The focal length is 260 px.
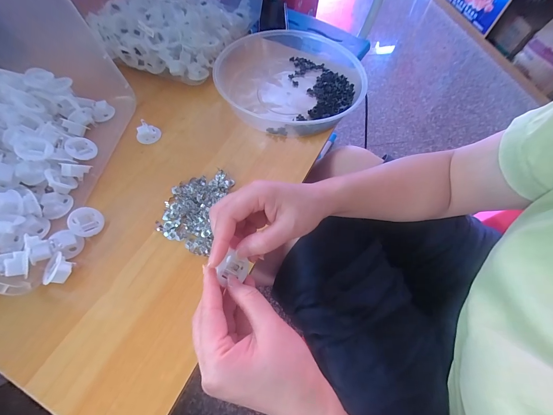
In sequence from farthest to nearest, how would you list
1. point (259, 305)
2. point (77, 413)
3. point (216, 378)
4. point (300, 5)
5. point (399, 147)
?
point (300, 5) → point (399, 147) → point (77, 413) → point (259, 305) → point (216, 378)

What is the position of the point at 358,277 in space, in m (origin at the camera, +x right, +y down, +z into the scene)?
(0.094, 0.080, 0.295)

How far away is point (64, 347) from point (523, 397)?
1.207ft

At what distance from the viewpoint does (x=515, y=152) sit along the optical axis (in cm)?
24.7

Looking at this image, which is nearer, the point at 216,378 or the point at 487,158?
the point at 216,378

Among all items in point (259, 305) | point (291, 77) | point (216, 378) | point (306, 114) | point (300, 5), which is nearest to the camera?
point (216, 378)

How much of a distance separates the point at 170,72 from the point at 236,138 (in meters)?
0.177

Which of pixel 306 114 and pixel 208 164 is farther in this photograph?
pixel 306 114

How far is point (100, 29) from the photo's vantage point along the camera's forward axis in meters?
0.491

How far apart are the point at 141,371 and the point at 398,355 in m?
0.267

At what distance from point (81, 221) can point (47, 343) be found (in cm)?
12.5

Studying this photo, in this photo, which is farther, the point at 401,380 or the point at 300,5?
the point at 300,5

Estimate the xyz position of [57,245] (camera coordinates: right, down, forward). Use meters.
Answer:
(-0.237, 0.041, 0.278)

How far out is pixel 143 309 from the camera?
261 mm

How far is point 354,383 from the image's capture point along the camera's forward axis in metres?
0.293

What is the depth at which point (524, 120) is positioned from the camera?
0.255 metres

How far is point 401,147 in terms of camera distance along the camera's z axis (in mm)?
1228

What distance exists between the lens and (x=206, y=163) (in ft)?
1.174

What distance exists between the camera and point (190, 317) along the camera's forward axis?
261mm

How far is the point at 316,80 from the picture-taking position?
18.41 inches

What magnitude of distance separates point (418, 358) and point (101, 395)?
1.059ft

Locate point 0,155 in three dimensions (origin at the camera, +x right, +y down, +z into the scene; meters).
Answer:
(-0.344, -0.064, 0.321)

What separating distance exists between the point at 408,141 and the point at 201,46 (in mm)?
1149
